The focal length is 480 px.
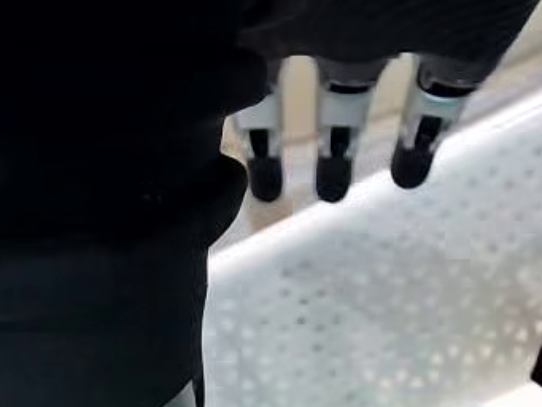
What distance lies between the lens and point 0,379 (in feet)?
0.210

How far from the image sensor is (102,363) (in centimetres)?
6.6

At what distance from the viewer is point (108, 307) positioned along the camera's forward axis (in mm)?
62

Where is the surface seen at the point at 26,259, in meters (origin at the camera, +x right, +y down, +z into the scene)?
(-0.026, 0.006, 0.056)

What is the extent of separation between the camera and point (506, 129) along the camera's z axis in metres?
0.203

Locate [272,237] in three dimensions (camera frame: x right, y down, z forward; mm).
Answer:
(1, 16, 224)

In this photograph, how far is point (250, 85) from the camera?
6.2 centimetres

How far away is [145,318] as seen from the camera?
6.6 centimetres

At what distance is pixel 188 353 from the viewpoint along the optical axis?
0.075 m

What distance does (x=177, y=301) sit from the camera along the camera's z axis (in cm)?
6.9

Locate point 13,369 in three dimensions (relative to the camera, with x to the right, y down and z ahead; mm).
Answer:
(-32, 21, 63)

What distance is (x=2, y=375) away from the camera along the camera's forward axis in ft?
0.209
